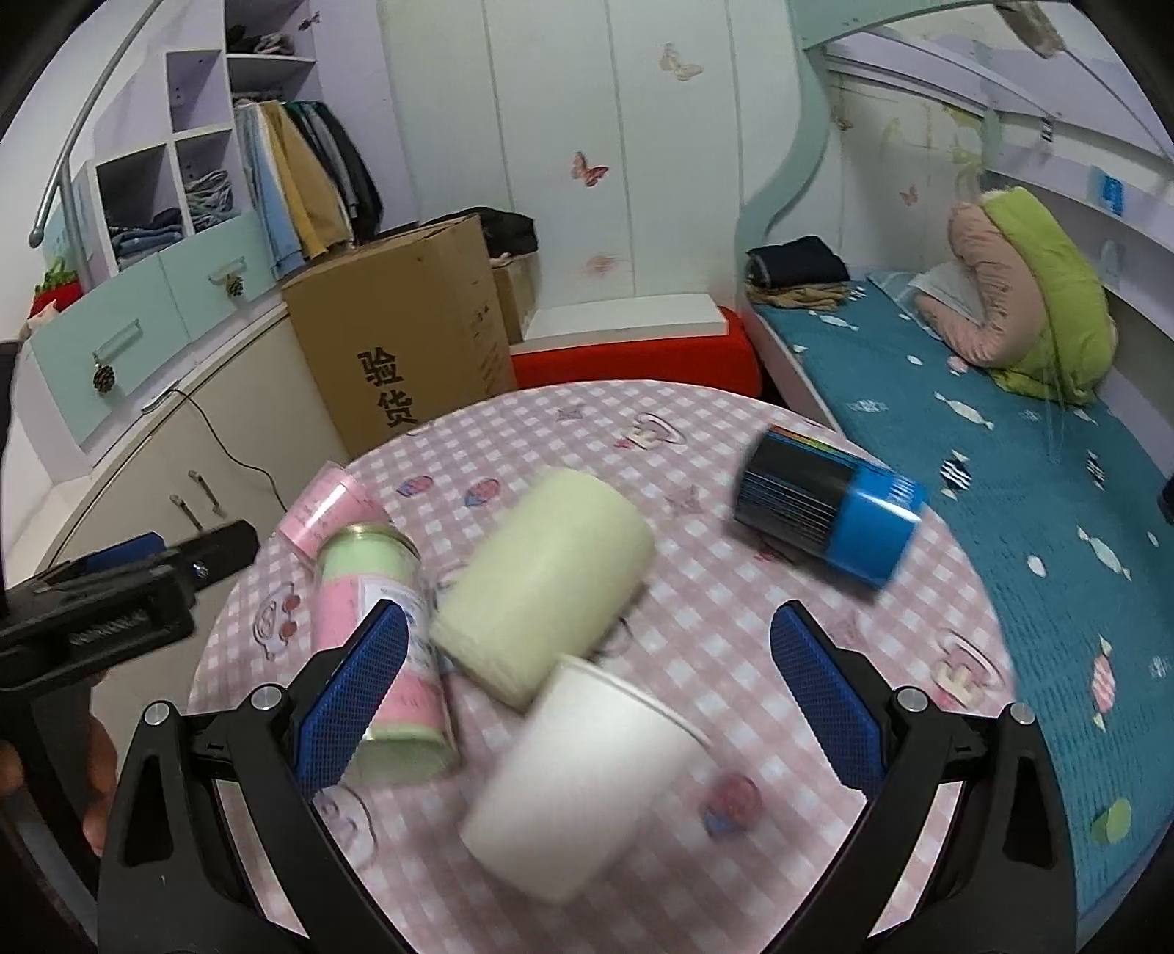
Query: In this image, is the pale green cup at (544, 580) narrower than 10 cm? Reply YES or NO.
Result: YES
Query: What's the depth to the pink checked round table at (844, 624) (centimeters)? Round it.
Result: 21
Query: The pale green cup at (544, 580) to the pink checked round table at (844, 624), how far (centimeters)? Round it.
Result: 17
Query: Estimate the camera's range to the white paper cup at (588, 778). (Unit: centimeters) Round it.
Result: 13
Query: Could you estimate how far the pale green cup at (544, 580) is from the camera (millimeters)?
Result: 192
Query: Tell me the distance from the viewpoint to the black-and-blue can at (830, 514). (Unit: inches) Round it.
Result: 8
